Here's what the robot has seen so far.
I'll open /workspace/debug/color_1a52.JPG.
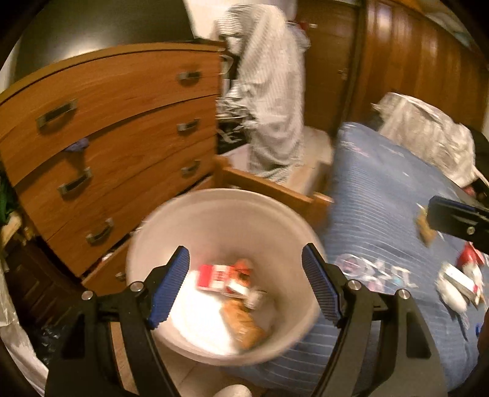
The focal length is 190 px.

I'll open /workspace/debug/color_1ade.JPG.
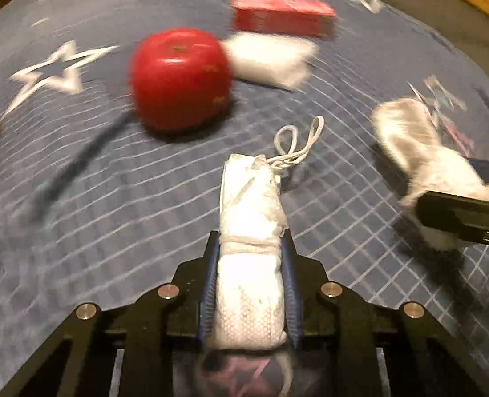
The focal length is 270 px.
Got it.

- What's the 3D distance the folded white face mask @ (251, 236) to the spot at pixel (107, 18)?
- 40.8 centimetres.
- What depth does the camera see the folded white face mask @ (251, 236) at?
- 10.0 centimetres.
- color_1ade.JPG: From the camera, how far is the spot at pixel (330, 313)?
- 6.8 centimetres.
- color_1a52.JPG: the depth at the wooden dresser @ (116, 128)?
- 36.4 centimetres.
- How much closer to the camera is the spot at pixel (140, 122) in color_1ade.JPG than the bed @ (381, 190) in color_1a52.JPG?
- 24.1 centimetres.
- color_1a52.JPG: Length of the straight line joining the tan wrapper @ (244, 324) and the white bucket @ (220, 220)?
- 18.8 centimetres.
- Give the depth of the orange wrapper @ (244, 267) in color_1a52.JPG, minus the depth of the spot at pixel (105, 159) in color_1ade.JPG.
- 19.0 centimetres.
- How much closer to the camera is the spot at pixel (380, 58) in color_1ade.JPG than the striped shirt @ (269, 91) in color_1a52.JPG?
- 76.5 centimetres.
